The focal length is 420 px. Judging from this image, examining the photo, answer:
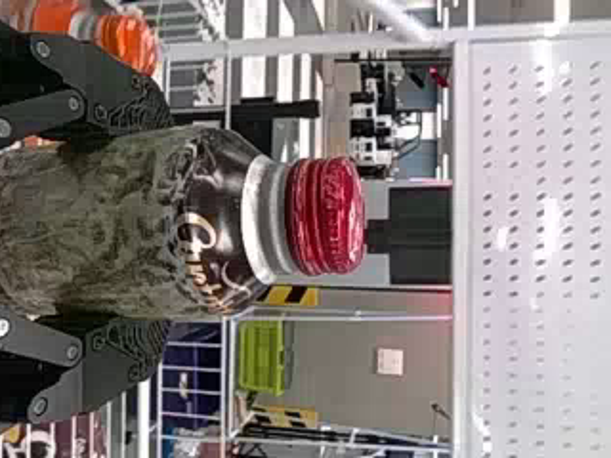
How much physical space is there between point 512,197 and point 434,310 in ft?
5.434

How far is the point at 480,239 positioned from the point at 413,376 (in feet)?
5.753

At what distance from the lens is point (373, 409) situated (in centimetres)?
200.3

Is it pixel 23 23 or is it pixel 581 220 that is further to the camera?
pixel 581 220

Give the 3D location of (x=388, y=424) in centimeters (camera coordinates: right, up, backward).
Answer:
(40.2, -94.5, -197.5)

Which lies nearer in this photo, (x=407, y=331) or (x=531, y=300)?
(x=531, y=300)

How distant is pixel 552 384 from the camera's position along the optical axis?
0.393 meters

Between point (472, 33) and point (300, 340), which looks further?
point (300, 340)

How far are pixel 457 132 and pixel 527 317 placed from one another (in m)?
0.197

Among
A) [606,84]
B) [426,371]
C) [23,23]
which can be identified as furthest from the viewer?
[426,371]

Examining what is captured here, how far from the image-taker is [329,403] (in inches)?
81.17

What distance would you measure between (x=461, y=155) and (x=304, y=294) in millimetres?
1715

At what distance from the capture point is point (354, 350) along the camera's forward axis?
6.753ft

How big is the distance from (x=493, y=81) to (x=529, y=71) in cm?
3.6

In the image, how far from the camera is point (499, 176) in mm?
402

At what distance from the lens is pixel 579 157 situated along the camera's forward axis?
38.7 centimetres

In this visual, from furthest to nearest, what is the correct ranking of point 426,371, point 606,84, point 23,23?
point 426,371
point 606,84
point 23,23

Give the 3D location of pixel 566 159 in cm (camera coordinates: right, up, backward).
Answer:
(25.4, 6.8, -39.0)

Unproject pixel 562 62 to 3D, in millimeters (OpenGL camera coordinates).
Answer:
(253, 165, -393)

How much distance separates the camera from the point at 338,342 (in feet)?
6.829

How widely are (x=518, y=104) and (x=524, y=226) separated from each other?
0.122 meters

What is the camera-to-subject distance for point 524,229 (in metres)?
0.397

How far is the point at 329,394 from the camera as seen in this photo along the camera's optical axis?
206.7 cm
